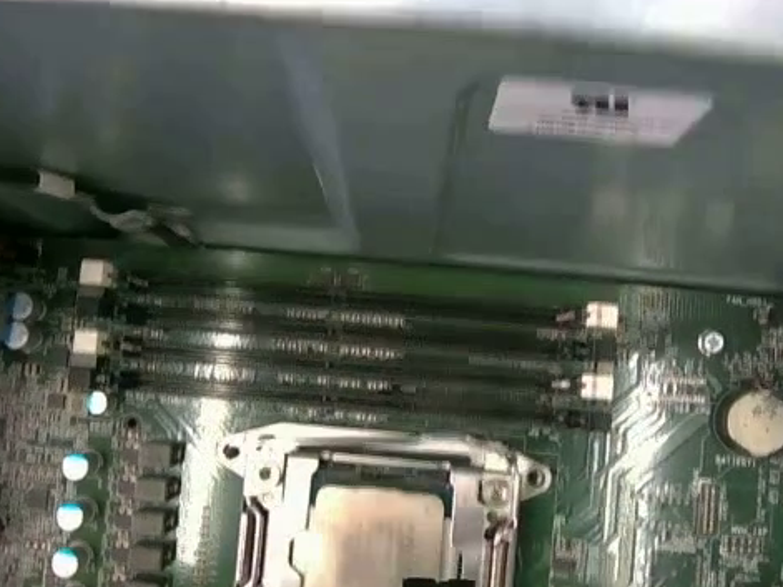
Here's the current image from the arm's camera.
Q1. If the left and right halves of the photo were swapped, would the round coin battery at 755,423 end up in the right half?
A1. No.

Q2. Would turning the camera to the left make the round coin battery at 755,423 drift toward the edge of the frame?
A2. Yes.

